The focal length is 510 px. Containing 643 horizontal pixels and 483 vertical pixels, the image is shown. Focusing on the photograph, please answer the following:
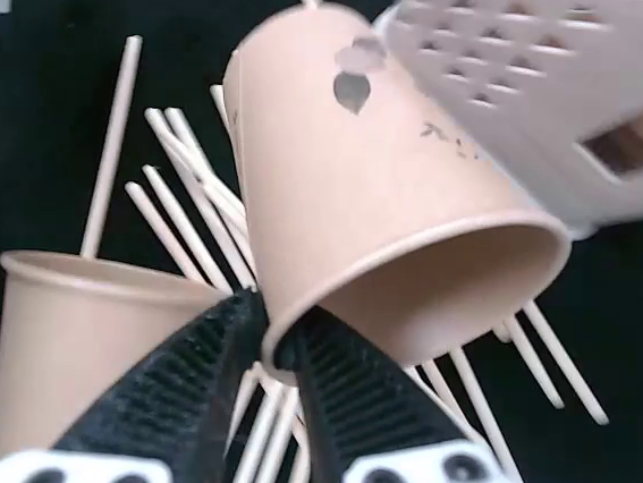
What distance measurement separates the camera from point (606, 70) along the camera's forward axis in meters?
0.165

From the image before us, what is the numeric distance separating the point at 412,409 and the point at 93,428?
55 millimetres

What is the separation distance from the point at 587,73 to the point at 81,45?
0.655ft

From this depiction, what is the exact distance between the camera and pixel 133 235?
0.216 m

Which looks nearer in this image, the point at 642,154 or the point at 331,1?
the point at 642,154

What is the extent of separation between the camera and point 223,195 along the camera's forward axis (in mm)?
220

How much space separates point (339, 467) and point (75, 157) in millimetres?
185

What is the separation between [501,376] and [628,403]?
62 mm

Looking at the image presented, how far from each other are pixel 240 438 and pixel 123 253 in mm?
91

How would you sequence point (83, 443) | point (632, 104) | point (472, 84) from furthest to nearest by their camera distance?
point (472, 84), point (632, 104), point (83, 443)

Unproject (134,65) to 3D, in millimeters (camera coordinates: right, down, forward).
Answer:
(-82, -77, 221)

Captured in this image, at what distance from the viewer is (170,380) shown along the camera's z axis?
98mm

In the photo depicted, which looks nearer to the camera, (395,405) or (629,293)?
(395,405)

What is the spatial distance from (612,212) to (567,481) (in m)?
0.119

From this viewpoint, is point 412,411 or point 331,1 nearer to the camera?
point 412,411

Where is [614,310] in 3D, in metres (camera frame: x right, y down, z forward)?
(0.135, 0.031, 0.244)

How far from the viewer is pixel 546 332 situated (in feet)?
0.778

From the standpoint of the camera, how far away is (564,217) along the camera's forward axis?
0.247m

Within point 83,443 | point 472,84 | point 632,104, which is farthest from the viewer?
point 472,84

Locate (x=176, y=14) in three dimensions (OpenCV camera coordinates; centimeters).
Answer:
(-6.5, -10.1, 22.5)

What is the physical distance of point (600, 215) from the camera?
0.232m

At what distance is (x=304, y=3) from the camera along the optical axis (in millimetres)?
234

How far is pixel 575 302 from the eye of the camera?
24.2 cm
